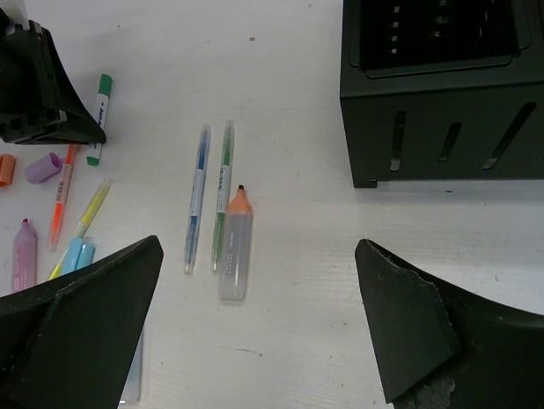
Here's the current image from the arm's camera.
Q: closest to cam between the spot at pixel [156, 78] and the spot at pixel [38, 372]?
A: the spot at pixel [38, 372]
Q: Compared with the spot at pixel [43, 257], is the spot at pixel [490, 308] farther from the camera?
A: no
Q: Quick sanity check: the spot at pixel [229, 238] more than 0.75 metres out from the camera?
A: no
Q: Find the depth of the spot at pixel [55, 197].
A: about 0.397 metres
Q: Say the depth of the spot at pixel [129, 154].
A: about 0.386 metres
